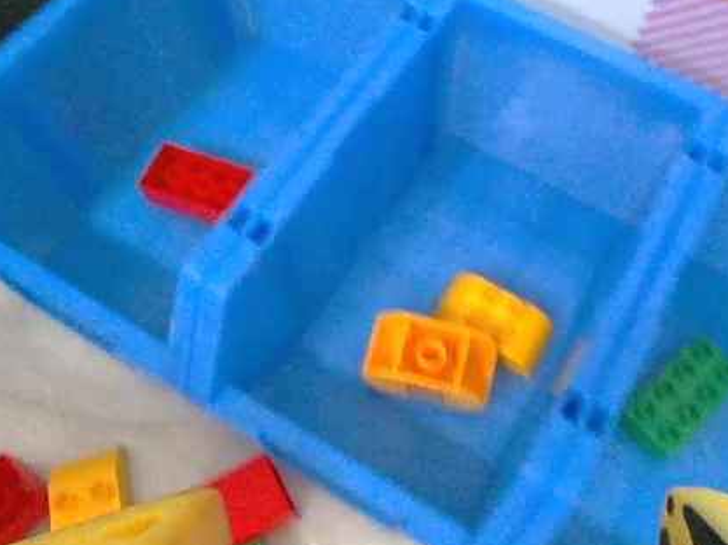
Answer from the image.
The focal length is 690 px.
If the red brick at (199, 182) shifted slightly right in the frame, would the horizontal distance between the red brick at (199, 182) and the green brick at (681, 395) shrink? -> Yes.
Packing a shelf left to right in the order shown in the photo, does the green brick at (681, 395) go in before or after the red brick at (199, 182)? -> After.
